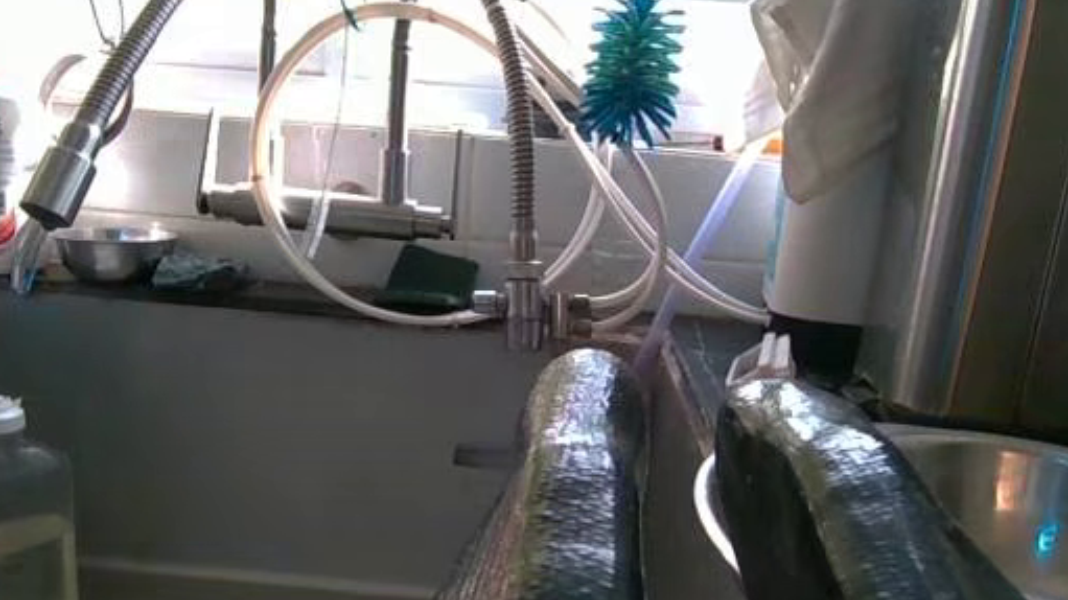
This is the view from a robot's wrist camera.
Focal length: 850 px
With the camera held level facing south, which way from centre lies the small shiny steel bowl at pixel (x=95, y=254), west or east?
east
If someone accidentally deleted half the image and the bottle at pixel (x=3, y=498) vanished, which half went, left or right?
left
